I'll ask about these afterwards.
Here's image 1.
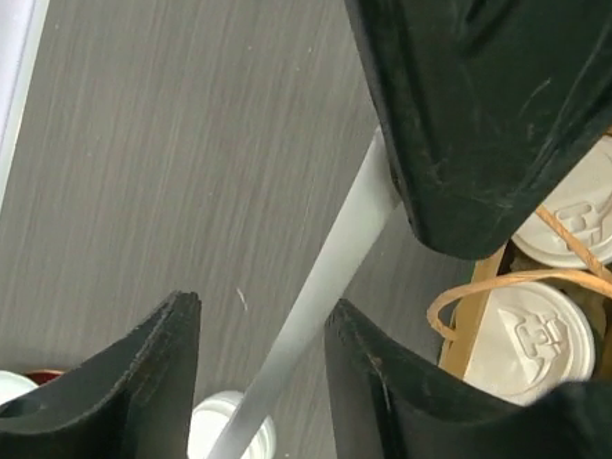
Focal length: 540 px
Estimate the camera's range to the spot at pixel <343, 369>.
About 11 centimeters.
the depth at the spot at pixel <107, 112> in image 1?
About 59 centimeters.
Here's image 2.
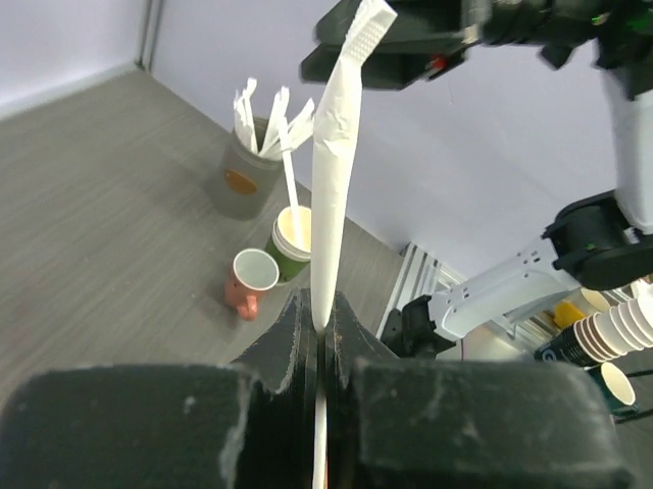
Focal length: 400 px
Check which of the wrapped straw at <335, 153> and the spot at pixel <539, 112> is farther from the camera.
The spot at pixel <539, 112>.
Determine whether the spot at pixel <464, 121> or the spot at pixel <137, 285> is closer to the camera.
The spot at pixel <137, 285>.
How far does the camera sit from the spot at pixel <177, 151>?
About 76 centimeters.
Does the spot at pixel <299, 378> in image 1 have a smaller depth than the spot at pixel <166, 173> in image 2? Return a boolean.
True
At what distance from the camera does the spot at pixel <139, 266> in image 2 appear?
About 59 centimeters.
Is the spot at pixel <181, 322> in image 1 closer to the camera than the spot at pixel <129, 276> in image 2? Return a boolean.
True
